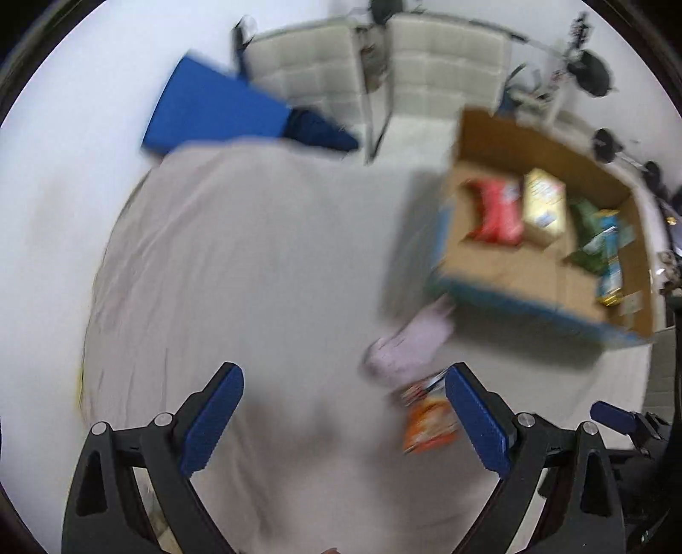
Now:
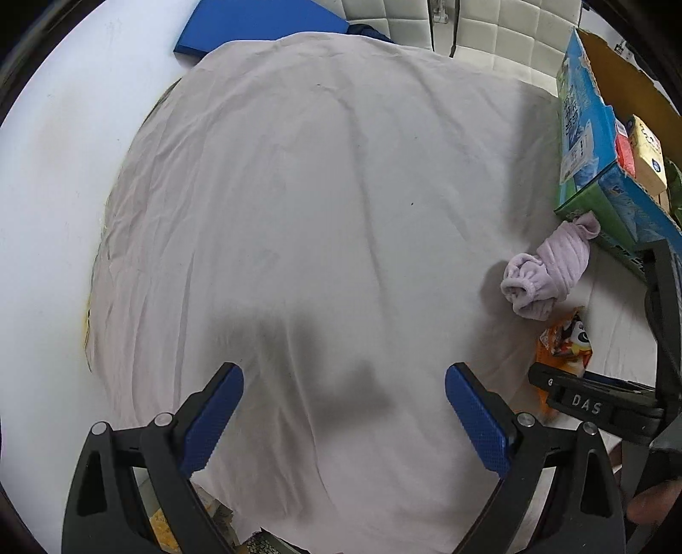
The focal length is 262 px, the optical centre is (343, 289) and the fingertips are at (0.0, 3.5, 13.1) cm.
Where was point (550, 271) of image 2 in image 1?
[407, 348]
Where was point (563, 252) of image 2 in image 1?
[420, 331]
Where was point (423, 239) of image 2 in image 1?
[318, 331]
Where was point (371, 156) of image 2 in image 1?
[284, 266]
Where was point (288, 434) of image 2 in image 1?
[245, 473]
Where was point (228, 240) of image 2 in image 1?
[191, 331]
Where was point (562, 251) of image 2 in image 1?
[419, 330]
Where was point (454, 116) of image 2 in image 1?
[346, 225]
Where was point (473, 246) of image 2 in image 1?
[353, 333]
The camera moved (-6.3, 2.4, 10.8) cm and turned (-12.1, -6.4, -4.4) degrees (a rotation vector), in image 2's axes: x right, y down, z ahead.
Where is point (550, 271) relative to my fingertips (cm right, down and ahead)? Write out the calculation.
Same point in image 1: (407, 348)
Lens distortion: too large to triangulate
Estimated depth: about 15.2 cm
Right of the camera: about 15.7 cm
Down from the camera: about -1.4 cm
From the fingertips = (right, down, depth) - fingertips = (15.7, -1.4, 15.2) - (0.0, 3.5, 13.1) = (15.7, -4.9, 2.1) cm
Between the fingers? no
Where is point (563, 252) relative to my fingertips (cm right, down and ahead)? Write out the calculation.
Same point in image 1: (420, 331)
Lens distortion: too large to triangulate
Estimated depth: about 14.5 cm
Right of the camera: about 16.8 cm
Down from the camera: about -2.8 cm
From the fingertips = (right, down, depth) - fingertips = (16.8, -2.8, 14.5) - (0.0, 3.5, 13.1) = (16.8, -6.3, 1.4) cm
Between the fingers? no
